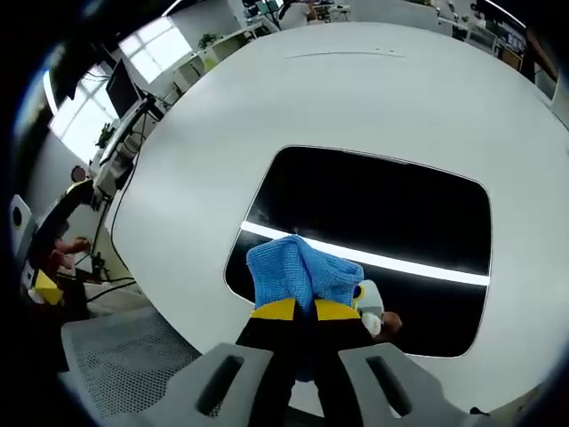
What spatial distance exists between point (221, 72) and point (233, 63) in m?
0.06

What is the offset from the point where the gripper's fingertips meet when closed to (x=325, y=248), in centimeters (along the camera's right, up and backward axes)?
(1.3, 3.1, -1.5)

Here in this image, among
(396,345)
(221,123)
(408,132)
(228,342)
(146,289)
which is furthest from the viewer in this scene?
(221,123)

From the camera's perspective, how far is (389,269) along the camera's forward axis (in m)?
0.12

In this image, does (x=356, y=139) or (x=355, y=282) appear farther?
(x=356, y=139)

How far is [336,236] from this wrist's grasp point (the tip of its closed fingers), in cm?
4.8

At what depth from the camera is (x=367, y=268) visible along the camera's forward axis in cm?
12.6

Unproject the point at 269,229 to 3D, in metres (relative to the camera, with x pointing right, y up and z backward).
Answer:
(-0.022, -0.011, -0.164)

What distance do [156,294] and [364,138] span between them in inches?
12.60

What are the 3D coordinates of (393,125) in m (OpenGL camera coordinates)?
(0.112, 0.103, -0.173)

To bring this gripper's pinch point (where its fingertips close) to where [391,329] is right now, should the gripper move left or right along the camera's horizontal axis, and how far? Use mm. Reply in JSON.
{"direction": "right", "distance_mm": 58}

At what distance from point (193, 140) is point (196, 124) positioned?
5.6 centimetres

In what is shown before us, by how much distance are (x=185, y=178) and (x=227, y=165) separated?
8.3 cm

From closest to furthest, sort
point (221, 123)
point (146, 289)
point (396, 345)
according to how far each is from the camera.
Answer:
point (396, 345) < point (146, 289) < point (221, 123)

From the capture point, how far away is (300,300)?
0.10m

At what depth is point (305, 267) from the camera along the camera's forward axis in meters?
0.11

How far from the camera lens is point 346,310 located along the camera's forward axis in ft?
0.30

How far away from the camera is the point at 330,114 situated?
8.09 inches

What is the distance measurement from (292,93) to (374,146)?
0.17 metres

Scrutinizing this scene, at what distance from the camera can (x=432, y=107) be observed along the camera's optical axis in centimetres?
16.8

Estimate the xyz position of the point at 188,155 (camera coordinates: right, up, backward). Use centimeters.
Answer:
(-18.3, 10.6, -27.1)

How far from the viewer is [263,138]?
22.1 cm

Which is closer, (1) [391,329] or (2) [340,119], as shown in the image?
(1) [391,329]

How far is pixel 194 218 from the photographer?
206mm

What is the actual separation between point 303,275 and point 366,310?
55 mm

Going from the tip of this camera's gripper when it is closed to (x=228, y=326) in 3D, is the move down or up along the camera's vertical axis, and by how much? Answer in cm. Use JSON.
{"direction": "down", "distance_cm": 4.5}

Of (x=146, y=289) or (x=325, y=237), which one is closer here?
(x=325, y=237)
